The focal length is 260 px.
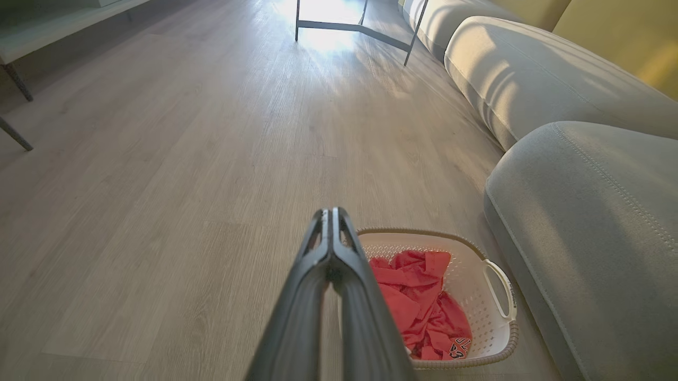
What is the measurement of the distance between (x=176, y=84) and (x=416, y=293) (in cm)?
120.9

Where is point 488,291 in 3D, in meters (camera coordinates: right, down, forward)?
(0.282, 0.206, 0.470)

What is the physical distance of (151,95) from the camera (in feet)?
3.305

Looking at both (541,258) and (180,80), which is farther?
(180,80)

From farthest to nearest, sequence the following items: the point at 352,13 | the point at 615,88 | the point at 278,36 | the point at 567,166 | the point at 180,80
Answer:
the point at 352,13
the point at 278,36
the point at 180,80
the point at 615,88
the point at 567,166

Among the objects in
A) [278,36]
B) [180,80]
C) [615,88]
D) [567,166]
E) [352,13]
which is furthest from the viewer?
[352,13]

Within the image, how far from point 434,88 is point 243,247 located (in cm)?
136.3

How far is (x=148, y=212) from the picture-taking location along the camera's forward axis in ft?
2.097

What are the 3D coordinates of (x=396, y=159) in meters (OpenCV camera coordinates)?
(0.216, -0.079, 0.938)

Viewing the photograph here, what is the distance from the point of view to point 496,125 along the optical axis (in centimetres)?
108.9

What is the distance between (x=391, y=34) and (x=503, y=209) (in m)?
2.065

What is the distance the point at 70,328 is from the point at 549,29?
8.512 ft

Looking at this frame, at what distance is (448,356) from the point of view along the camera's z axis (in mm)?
429

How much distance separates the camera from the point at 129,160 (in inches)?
29.75

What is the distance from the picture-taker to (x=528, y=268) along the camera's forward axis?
21.25 inches

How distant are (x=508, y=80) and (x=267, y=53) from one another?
1226 millimetres

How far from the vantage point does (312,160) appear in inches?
34.11

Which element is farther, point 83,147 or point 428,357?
point 83,147

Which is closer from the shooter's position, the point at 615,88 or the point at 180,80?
the point at 615,88

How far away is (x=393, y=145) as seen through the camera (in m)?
1.001

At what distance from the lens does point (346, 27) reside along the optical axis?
68.71 inches

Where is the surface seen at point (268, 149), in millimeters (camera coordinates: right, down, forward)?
(-233, -108, 875)

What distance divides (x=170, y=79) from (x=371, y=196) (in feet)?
3.353
